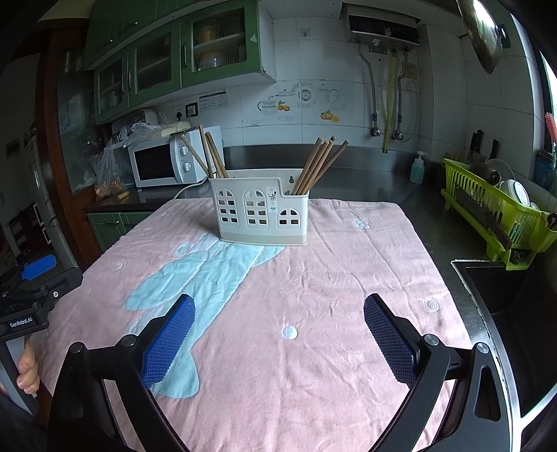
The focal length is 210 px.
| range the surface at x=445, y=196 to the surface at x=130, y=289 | 967 mm. |
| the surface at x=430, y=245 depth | 434 mm. |
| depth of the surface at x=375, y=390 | 179 mm. |
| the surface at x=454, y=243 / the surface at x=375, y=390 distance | 476 mm. |
